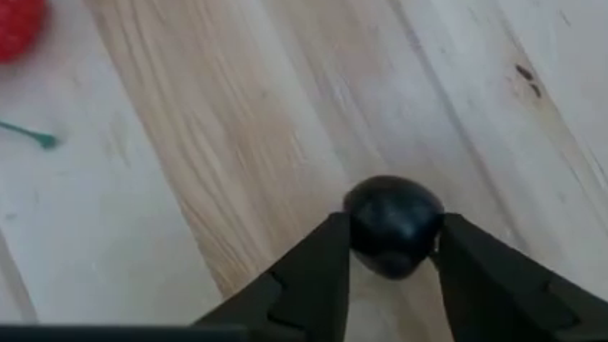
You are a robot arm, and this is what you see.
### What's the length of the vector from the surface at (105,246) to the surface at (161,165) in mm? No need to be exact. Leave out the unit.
25

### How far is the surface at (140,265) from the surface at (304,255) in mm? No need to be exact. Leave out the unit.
62

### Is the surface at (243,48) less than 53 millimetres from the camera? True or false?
false

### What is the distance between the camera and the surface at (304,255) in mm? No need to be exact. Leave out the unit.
81

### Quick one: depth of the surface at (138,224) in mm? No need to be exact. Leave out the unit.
127

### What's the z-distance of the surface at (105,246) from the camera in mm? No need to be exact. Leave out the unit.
127

